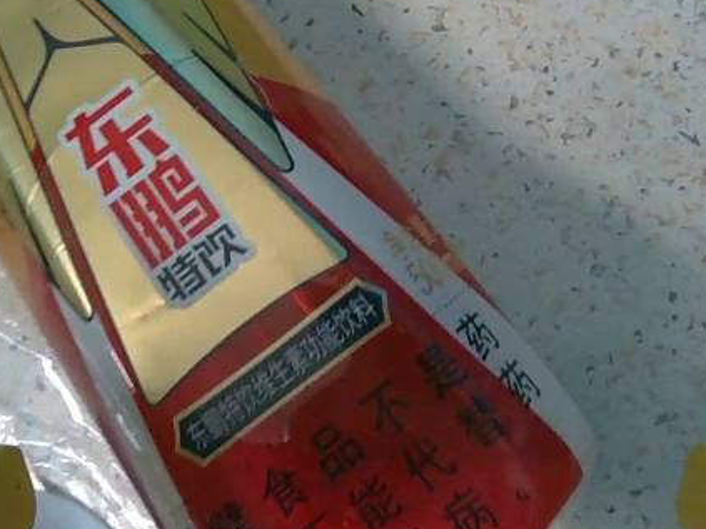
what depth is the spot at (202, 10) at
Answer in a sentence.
The camera depth at the spot at (202, 10) is 10.5cm.
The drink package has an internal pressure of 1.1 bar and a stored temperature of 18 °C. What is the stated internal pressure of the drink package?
1.1 bar
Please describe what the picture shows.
The picture shows a close view of a gold and red drink package with Chinese lettering, lying on a pale speckled surface beside some clear, shiny material, with yellow tips visible at the lower corners.
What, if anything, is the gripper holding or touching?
The gripper does not appear to be holding or touching anything.
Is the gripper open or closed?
It appears to be open.
